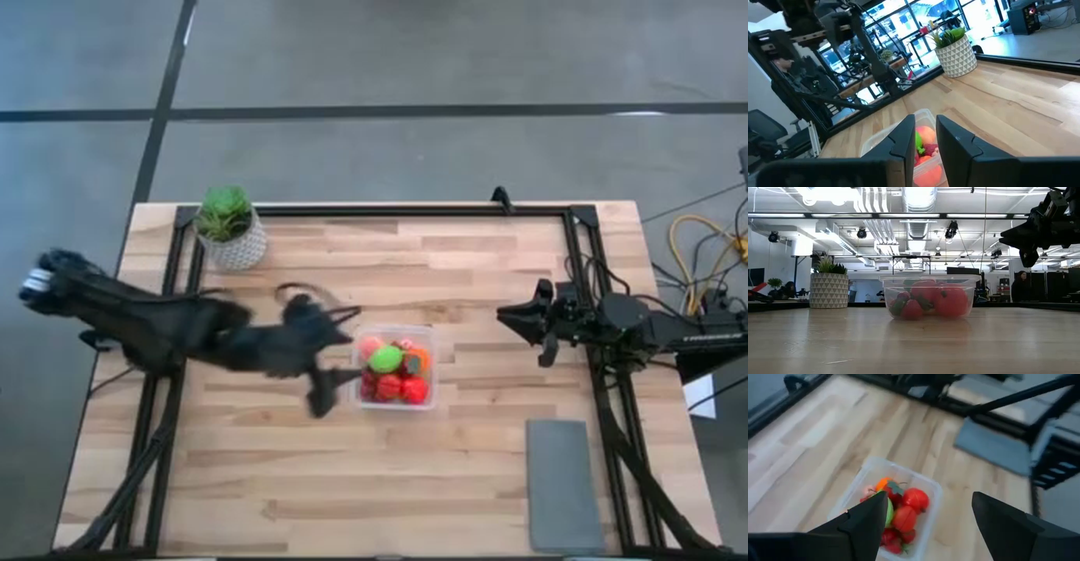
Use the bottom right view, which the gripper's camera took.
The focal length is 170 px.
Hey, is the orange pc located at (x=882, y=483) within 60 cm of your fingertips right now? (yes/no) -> Yes
